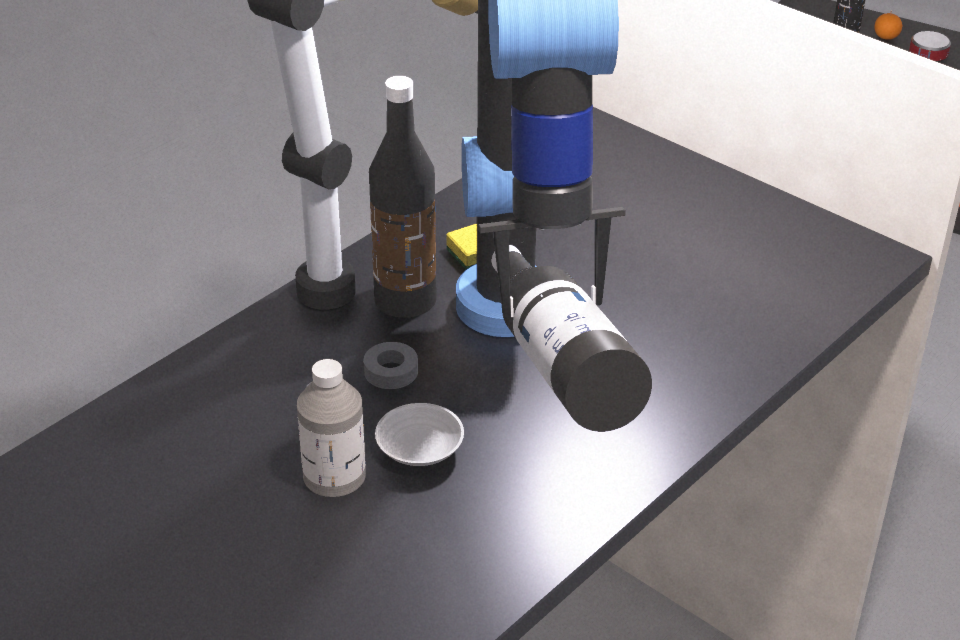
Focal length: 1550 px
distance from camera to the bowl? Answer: 1.70 meters
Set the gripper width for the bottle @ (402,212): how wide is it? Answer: 0.07 meters
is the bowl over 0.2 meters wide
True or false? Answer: False
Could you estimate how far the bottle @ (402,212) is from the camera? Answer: 1.77 meters
